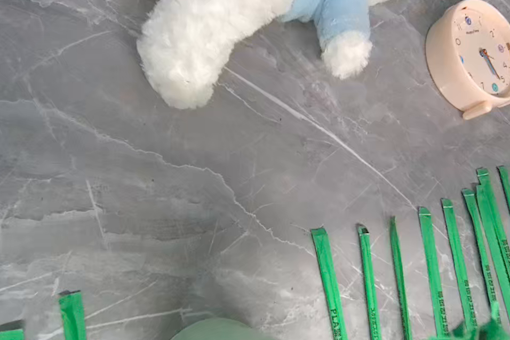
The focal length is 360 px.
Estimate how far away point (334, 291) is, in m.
0.32
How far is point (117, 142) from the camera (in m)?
0.27
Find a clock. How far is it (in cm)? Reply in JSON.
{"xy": [473, 50], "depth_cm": 42.5}
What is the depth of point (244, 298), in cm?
28.6
